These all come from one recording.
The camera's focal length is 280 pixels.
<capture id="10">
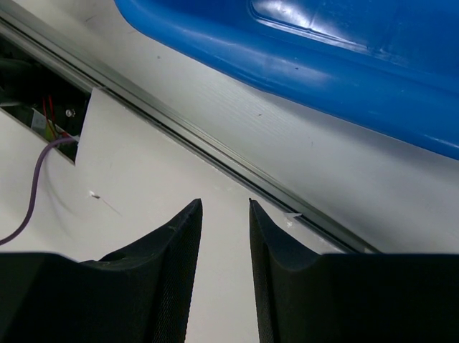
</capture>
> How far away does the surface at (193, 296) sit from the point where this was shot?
roughly 0.40 metres
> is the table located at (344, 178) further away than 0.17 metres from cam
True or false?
true
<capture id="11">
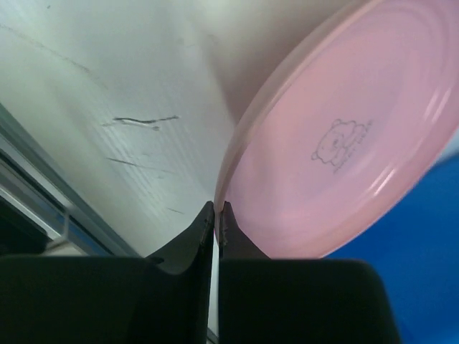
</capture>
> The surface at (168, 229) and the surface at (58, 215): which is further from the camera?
the surface at (168, 229)
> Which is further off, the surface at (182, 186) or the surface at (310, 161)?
the surface at (182, 186)
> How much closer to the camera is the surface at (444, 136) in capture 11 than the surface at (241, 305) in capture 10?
0.16 metres
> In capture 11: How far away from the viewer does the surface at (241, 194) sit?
roughly 0.17 metres
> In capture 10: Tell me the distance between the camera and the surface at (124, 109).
roughly 0.36 metres
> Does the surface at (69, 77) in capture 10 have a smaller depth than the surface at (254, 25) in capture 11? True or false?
false
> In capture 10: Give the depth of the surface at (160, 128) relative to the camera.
roughly 0.36 metres
